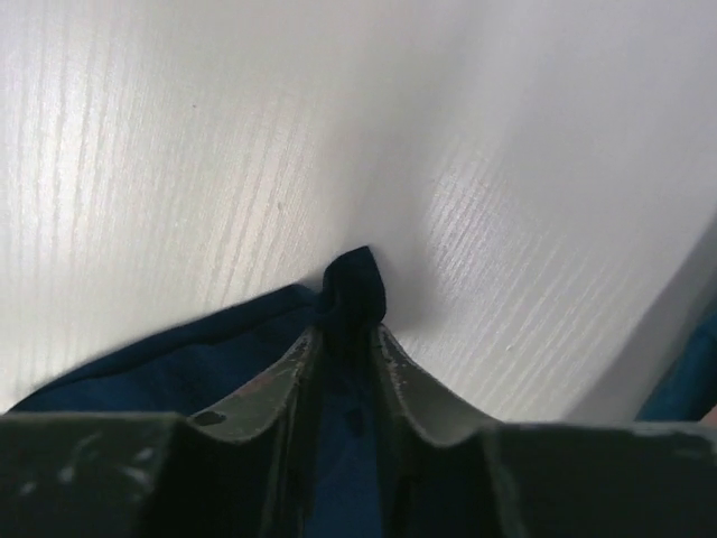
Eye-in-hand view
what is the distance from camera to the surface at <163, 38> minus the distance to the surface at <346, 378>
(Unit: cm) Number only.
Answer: -3.1
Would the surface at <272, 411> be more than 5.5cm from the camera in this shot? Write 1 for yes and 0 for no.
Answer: 1
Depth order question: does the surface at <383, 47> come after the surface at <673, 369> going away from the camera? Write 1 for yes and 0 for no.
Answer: 0
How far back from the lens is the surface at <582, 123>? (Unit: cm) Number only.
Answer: 12.0
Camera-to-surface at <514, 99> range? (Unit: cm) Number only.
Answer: 11.8
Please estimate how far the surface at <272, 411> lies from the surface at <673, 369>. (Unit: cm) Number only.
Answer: 14.4
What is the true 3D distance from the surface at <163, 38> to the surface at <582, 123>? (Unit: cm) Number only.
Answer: 11.5
